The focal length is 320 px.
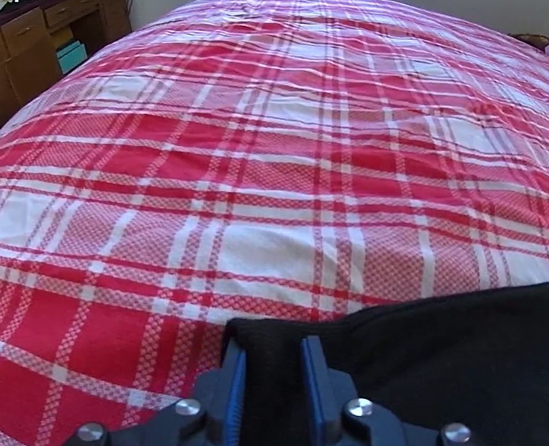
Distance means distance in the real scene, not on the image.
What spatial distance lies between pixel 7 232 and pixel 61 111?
0.148m

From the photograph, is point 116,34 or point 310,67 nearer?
point 310,67

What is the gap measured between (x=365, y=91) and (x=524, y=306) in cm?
24.0

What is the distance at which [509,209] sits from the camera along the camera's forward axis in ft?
0.597

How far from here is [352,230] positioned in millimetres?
160

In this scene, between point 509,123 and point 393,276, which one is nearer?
point 393,276

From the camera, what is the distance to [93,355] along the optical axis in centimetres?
10.7

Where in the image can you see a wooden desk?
[20,47]

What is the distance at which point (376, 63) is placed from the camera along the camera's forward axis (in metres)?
0.351

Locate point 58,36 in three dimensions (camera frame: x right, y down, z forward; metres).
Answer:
(-1.166, -1.082, 1.253)

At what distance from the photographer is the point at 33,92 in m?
1.094

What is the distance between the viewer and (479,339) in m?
0.114

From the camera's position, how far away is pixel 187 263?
0.462 ft

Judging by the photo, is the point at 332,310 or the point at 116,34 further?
the point at 116,34

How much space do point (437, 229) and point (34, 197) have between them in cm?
24.5

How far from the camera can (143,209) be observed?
16.4cm

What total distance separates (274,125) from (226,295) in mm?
147

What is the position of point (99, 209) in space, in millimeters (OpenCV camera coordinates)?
(-97, -10, 161)
